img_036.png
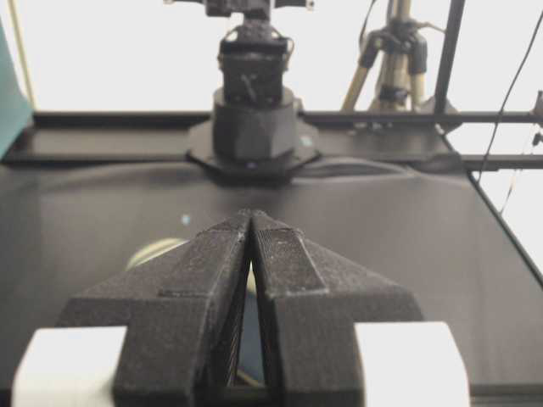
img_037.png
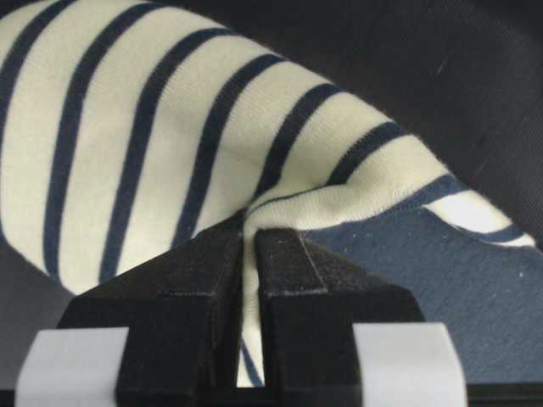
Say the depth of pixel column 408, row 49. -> about 173mm
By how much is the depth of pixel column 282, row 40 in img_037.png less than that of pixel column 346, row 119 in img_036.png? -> 762mm
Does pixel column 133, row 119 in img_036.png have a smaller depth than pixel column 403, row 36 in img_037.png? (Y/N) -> N
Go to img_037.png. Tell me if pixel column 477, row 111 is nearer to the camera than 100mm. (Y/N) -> N
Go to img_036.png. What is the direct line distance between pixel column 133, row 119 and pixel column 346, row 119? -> about 371mm
